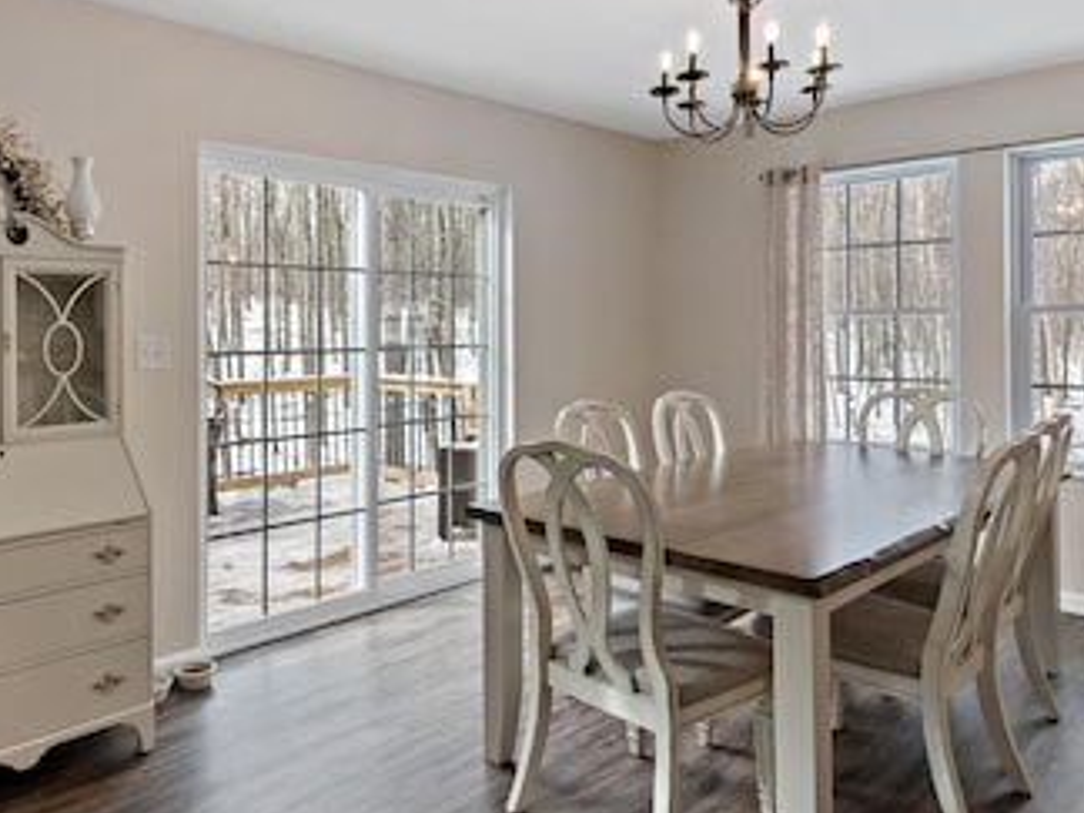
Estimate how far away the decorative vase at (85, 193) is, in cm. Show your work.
Opposite edges: (84, 155), (84, 241)
Real span ≈ 27.5 cm
Span in pixels = 241 - 155 = 86 px
Focal length ≈ 940 px
Depth = focal length × real span / span in pixels = 940 × 27.5 / 86 = 300.6 cm
